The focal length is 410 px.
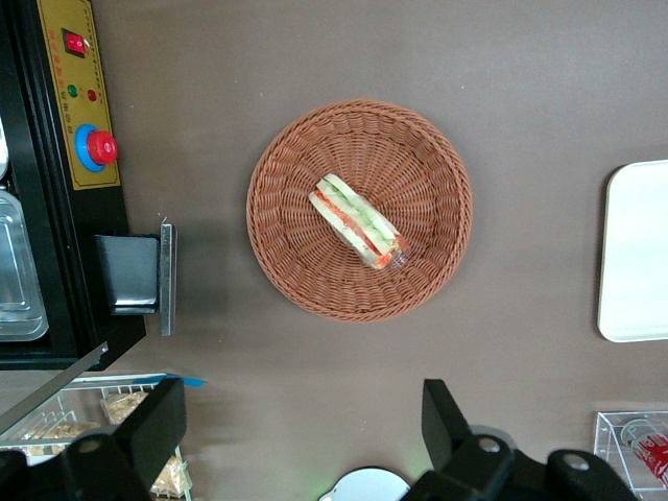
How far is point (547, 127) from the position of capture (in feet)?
1.767

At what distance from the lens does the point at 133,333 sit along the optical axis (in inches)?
23.44

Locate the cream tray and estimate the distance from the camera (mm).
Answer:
[637, 251], 573 mm

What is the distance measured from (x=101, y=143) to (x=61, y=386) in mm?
291

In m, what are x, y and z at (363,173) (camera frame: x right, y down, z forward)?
(0.036, -0.111, 0.550)

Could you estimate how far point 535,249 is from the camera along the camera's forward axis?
22.97 inches

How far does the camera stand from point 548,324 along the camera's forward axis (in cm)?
61.3

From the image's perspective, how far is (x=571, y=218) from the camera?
56.9cm

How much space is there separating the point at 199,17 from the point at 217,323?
0.433 m

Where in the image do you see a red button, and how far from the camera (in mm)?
(89, 146), 491 mm

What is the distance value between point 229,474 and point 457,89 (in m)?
0.729

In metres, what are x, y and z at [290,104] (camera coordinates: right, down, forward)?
(-0.063, -0.205, 0.547)

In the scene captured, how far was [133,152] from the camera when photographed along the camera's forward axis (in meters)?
0.574

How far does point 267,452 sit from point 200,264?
35.1cm

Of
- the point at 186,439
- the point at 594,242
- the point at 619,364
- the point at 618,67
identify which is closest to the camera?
the point at 618,67

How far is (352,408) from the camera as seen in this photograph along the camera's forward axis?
67.0cm

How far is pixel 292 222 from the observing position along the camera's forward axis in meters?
0.577

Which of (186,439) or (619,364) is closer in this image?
(619,364)

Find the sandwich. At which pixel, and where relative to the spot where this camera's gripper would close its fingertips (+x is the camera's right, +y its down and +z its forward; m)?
[357,221], offset (0.037, -0.094, 0.325)

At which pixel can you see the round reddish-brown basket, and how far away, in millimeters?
[303, 271], 585 millimeters

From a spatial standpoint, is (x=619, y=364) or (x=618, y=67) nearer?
(x=618, y=67)
